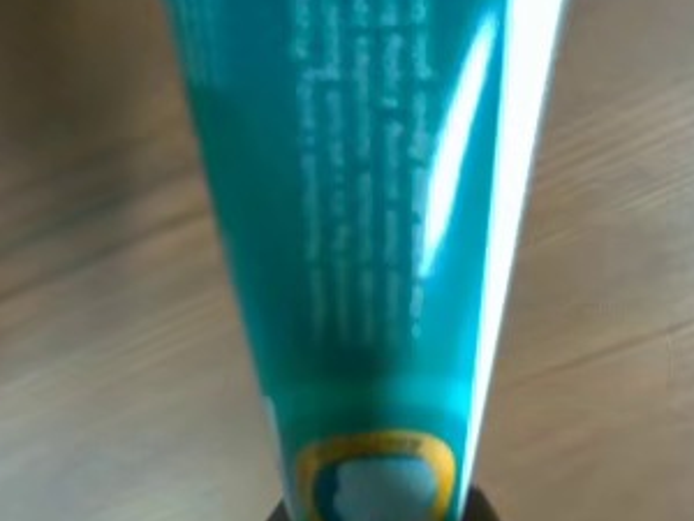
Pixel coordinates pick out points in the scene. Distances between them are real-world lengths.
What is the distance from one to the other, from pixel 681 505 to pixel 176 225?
5.64 inches

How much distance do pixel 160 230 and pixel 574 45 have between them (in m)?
0.090

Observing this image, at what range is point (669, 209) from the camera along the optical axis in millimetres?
149

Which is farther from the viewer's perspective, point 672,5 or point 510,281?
point 510,281

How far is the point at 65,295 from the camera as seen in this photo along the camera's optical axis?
0.169 meters

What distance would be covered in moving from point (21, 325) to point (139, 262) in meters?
0.035

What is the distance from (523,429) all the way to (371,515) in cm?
12.2

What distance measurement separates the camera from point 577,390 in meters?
0.173

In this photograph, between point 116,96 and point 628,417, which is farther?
point 628,417

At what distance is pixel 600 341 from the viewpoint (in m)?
0.166

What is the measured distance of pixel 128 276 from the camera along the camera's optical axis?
166mm

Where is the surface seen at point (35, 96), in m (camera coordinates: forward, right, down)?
(0.146, -0.060, -0.032)

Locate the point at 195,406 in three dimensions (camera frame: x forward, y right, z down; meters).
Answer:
(0.183, -0.037, 0.035)

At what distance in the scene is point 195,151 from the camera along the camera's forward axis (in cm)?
15.0

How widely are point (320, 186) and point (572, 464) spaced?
14.9 cm

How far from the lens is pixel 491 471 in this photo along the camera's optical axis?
187mm

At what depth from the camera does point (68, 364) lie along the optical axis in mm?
179

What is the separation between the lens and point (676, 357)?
167 millimetres

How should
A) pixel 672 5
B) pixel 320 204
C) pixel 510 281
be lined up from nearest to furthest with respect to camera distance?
1. pixel 320 204
2. pixel 672 5
3. pixel 510 281

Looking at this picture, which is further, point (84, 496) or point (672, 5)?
point (84, 496)

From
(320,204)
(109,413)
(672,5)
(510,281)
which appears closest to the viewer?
(320,204)

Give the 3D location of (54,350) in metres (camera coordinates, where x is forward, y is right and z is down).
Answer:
(0.178, -0.069, 0.021)

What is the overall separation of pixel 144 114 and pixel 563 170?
8.3cm
